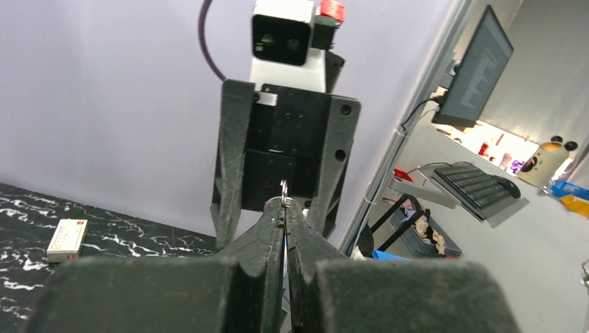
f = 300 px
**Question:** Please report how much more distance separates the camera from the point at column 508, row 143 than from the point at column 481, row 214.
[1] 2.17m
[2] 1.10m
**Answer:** 1

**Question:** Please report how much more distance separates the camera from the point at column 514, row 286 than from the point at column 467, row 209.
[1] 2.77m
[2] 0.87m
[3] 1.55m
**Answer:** 3

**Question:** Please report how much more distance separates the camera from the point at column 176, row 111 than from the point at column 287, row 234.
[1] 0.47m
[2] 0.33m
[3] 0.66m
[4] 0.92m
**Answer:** 3

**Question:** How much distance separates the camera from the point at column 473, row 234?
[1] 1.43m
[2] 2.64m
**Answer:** 2

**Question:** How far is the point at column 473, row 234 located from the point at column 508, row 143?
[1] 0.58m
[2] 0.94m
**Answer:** 2

